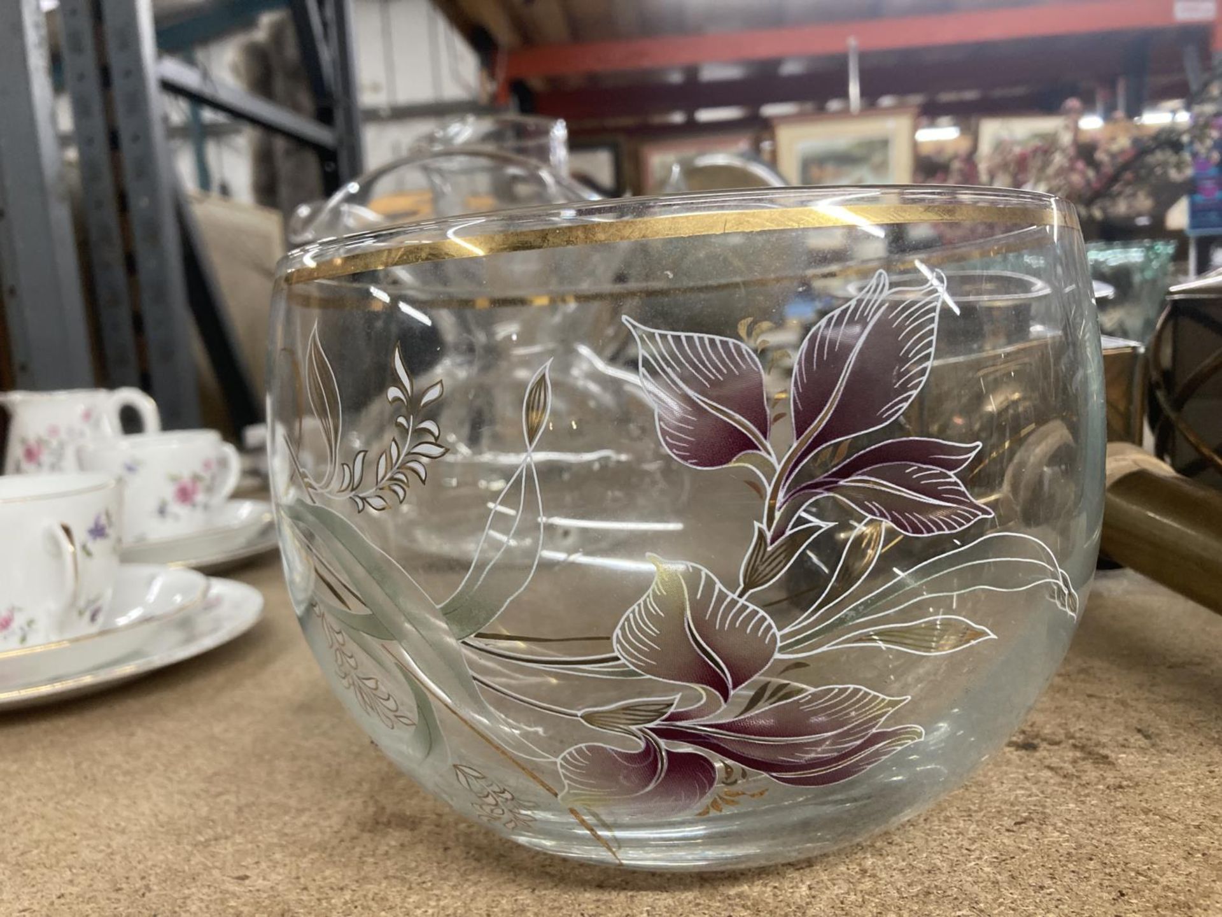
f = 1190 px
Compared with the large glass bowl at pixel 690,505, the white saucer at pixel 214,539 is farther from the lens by 14 inches.
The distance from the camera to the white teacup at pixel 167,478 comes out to 27 inches.
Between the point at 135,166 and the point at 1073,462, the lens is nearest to the point at 1073,462.
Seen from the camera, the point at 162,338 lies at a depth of 34 inches.
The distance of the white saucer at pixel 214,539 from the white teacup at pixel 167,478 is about 2 inches.
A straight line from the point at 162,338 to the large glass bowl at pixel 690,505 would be 26 inches long.
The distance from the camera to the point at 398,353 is 12 inches.
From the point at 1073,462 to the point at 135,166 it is 29 inches.
